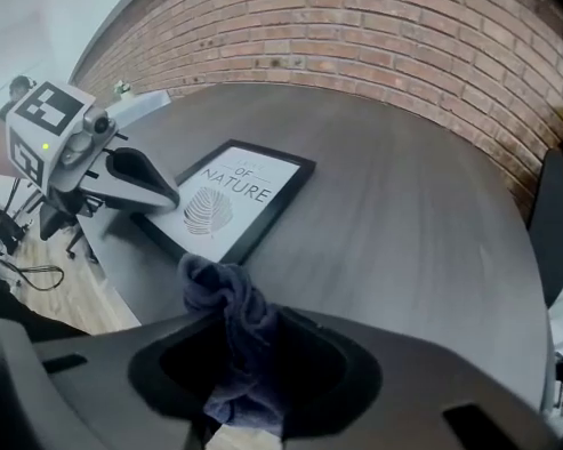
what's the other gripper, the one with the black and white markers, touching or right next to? It's at the edge of the framed print lying on the table.
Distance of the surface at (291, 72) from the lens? ~0.559 m
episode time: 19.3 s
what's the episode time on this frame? 19.3 s
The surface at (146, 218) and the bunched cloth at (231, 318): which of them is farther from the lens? the surface at (146, 218)
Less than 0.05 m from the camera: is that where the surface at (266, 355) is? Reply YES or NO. NO
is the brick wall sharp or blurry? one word Sharp
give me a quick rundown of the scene Wrist-view shot over a grey table with a brick wall behind it. The near gripper holds a bunched dark blue cloth, and a second gripper with black and white markers is at a black-framed print with a leaf drawing. Some floor, cables and a person are partly visible off to the left.
